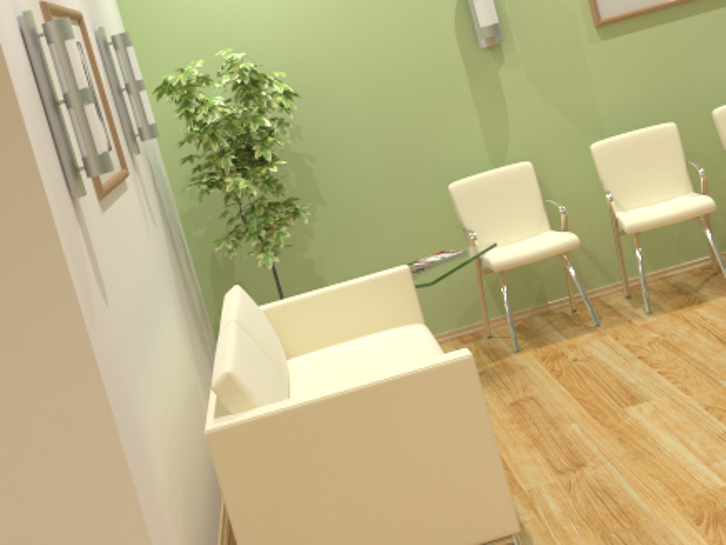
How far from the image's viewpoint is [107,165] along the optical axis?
4.48m

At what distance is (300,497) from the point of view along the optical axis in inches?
184

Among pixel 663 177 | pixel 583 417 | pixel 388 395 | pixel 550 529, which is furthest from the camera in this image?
pixel 663 177

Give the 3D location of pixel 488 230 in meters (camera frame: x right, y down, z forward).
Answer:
(0.69, -0.23, 8.07)

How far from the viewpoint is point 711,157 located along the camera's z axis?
8344mm

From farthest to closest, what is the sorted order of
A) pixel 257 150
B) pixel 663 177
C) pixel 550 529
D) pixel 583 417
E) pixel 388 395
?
1. pixel 663 177
2. pixel 257 150
3. pixel 583 417
4. pixel 550 529
5. pixel 388 395

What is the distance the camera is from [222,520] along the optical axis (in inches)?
239

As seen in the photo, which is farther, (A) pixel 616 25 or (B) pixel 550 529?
(A) pixel 616 25

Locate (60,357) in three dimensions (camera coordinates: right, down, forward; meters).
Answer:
(-0.84, 0.23, 4.12)

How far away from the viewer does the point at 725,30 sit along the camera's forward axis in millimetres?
8243

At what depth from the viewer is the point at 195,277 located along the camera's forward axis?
8143mm

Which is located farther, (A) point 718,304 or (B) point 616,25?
(B) point 616,25

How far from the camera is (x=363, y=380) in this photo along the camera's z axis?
15.3 ft

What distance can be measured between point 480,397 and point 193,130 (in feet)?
10.3

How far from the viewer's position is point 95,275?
4540 mm

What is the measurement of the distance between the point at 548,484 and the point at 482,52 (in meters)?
3.32

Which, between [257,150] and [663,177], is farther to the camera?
[663,177]

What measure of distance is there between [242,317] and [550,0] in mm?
3288

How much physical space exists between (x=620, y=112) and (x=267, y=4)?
207 centimetres

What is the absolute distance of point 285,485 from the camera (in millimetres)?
4654

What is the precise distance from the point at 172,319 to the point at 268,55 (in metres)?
2.23

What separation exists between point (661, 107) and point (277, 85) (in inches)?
88.9

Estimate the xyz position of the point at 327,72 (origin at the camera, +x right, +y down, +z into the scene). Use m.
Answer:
(-0.20, -1.11, 8.13)
